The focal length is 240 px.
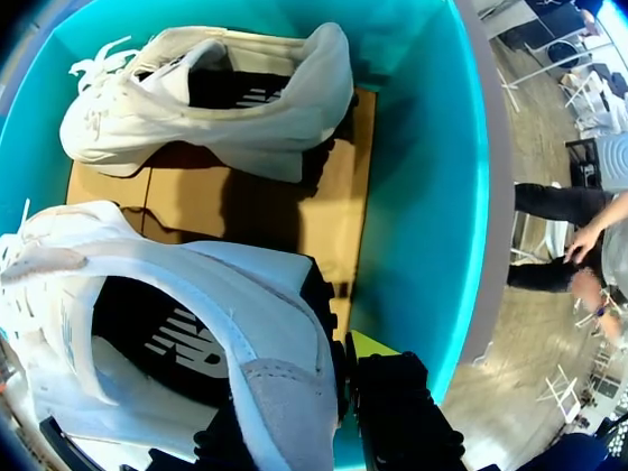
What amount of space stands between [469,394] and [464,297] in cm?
197.1

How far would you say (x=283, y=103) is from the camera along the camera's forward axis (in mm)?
102

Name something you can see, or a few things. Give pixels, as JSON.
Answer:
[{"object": "black insole", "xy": [165, 341]}]

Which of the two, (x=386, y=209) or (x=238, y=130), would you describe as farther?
(x=386, y=209)

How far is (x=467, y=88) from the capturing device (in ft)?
0.268

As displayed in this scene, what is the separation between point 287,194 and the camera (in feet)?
0.668

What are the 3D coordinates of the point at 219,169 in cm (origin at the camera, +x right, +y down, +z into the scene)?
(-8.5, -5.8, 19.5)

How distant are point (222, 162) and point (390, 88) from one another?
0.541 ft

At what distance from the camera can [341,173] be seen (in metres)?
0.209

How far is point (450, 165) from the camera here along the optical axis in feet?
0.323

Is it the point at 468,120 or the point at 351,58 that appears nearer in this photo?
the point at 468,120

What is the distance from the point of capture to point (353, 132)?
0.208 meters

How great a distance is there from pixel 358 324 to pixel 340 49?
7.82 inches

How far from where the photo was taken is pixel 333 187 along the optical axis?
8.19 inches

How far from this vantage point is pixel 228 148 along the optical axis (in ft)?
0.526

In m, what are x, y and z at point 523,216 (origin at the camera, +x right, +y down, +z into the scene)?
(1.460, -0.142, 1.181)

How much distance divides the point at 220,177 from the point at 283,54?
0.117m

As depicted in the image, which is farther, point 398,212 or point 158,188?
point 158,188
